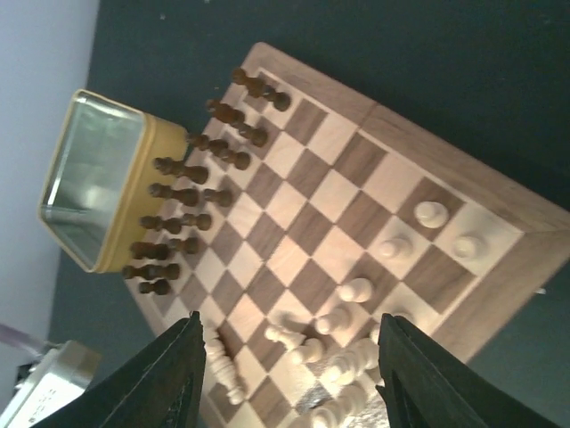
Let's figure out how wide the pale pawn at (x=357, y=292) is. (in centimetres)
1.5cm

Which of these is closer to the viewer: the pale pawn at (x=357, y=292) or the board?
the pale pawn

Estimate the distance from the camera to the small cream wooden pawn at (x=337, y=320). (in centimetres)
22.5cm

